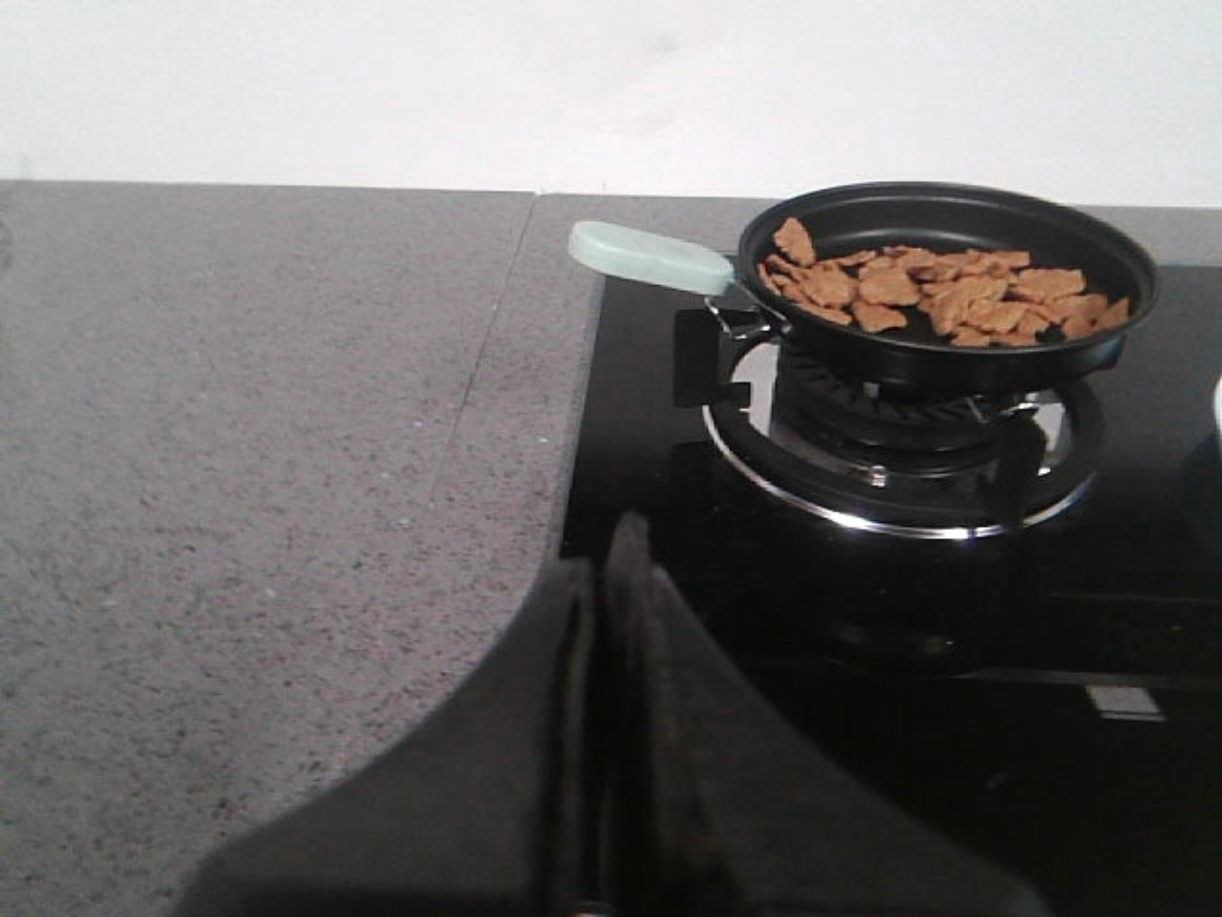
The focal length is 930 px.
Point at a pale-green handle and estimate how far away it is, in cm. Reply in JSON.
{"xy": [650, 258], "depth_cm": 33.6}
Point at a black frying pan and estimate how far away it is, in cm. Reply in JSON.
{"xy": [949, 268], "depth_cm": 40.0}
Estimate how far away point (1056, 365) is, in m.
0.33
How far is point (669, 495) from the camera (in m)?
0.40
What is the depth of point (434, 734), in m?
0.08
